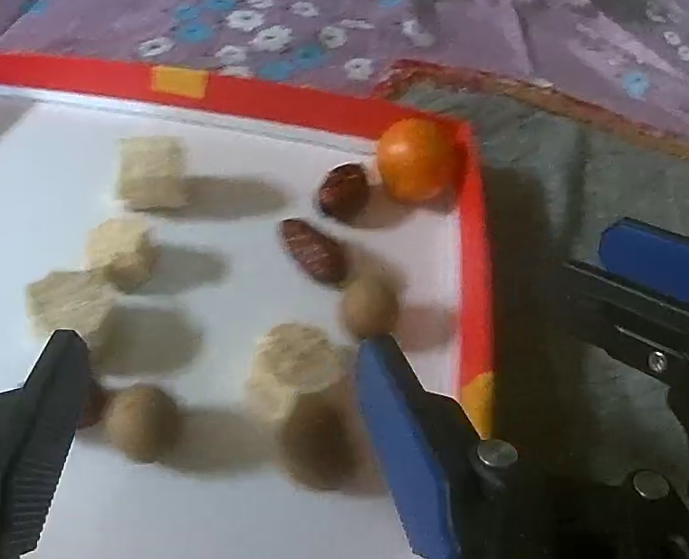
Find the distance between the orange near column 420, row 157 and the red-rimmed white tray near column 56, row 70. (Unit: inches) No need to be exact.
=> Approx. 7 in
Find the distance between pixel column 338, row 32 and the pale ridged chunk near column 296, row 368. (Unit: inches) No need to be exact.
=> Approx. 9 in
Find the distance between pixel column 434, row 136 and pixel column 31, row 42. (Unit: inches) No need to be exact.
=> Approx. 10 in
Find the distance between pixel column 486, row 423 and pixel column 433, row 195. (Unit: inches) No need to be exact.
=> Approx. 4 in
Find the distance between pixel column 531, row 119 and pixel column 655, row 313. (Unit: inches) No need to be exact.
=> Approx. 8 in
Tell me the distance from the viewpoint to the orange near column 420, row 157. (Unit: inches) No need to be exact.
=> Approx. 9 in
